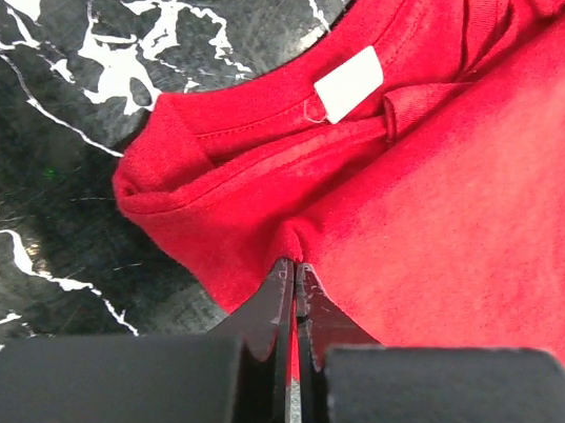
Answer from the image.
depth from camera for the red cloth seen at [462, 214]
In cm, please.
18
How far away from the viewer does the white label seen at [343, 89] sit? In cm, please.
16
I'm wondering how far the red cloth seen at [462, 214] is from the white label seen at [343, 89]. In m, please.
0.07
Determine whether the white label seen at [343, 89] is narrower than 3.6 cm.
yes
